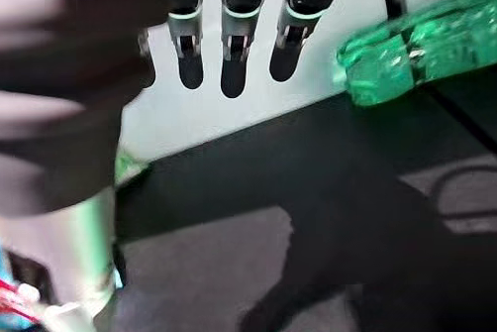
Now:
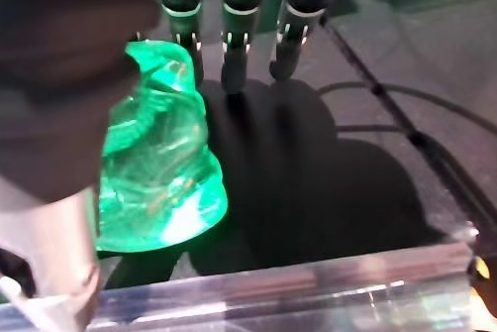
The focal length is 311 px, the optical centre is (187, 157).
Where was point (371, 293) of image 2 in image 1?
out of view
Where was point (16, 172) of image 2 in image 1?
on the gripper
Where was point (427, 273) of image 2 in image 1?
out of view
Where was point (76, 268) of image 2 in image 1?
on the gripper
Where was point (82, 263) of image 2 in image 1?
on the gripper
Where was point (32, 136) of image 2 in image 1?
on the gripper
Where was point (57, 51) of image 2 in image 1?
on the gripper
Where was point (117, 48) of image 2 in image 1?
on the gripper
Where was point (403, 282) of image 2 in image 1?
out of view
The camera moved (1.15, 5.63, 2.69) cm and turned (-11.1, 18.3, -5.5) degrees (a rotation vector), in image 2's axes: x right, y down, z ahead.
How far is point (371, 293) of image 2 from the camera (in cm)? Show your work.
Same point in image 1: out of view, so can't triangulate
Depth by eye ~ 10.7 cm
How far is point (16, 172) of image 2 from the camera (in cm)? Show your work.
Same point in image 1: it moves with the camera, so can't triangulate
Depth by eye ~ 5.7 cm
